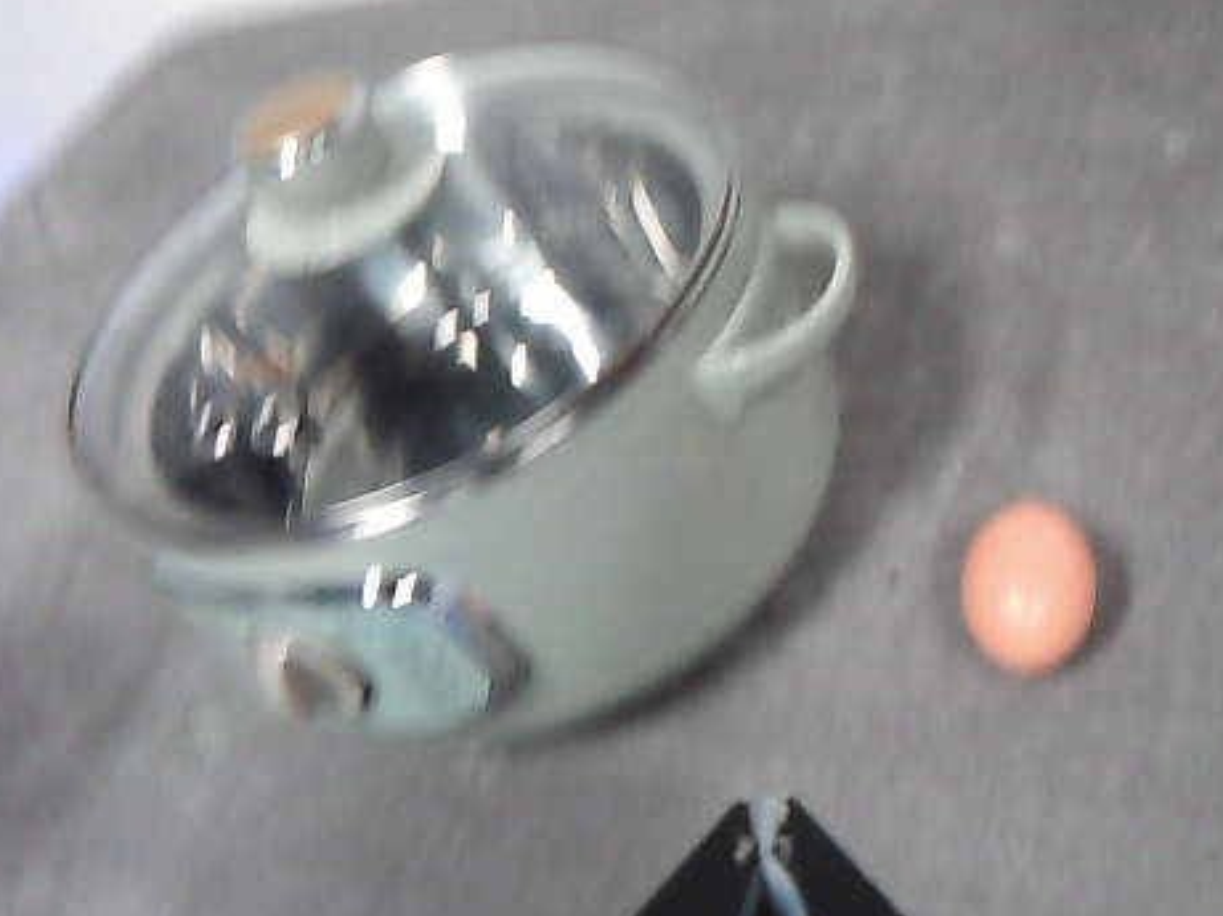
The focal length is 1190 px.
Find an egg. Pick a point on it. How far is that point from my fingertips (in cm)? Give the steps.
Where the fingertips would meet: pixel (765, 832), depth ≈ 13.4 cm
Egg: pixel (1030, 588), depth ≈ 37.2 cm
Ahead = object depth − fingertip depth = 37.2 − 13.4 = 23.8 cm
Right of the fingertips ≈ 8.2 cm
Down from the fingertips ≈ -3.0 cm
Distance = √(ahead² + right² + down²) = √(23.8² + 8.2² + (-3.0)²) = 25.4 cm
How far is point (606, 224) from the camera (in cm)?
46.0
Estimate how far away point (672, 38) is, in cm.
72.1
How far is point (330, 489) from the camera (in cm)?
48.6
